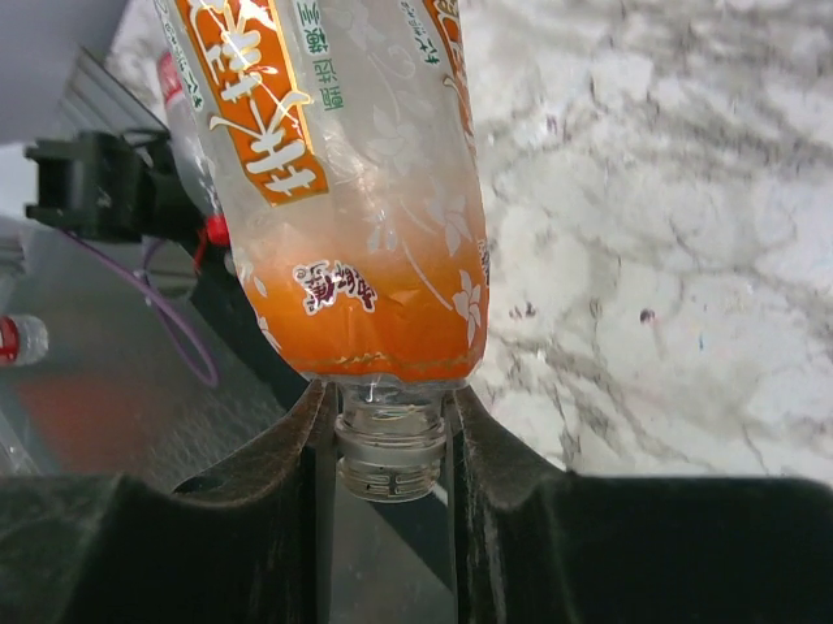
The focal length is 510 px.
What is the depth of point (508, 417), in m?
0.386
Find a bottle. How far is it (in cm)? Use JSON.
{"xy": [24, 337], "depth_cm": 65.1}
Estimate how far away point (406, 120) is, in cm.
10.8
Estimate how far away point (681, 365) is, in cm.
33.0
